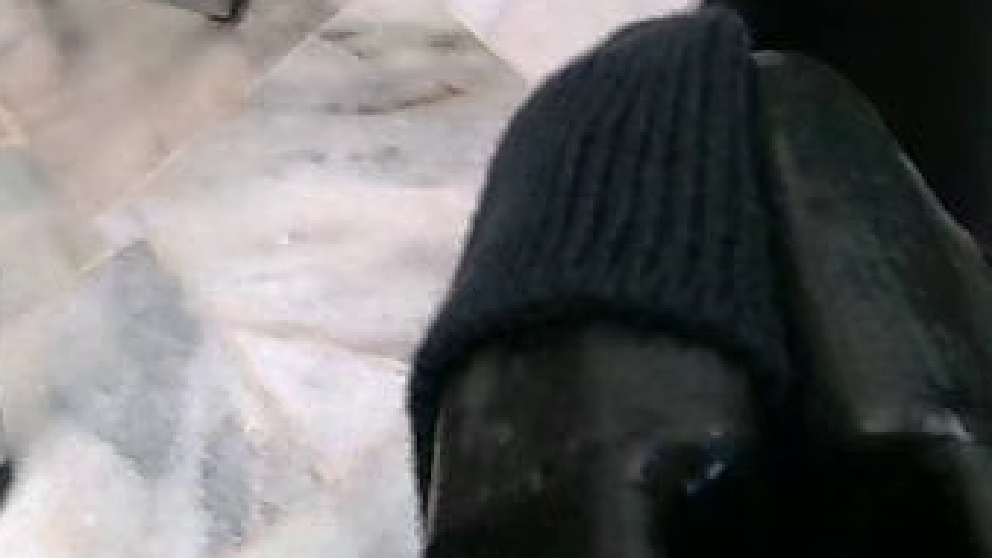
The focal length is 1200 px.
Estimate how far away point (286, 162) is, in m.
0.973
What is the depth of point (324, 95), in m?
1.009
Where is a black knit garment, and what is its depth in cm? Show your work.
Position in the image: (620, 212)
Opposite edges: (464, 250), (767, 212)
Span in pixels = sqrt((767 - 464)^2 + (250 - 212)^2) = 305 px
Actual span ≈ 1.8 cm
Distance = focal length * actual span / span in pixels = 1200 * 1.8 / 305 = 7.1 cm
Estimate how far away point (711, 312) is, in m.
0.063
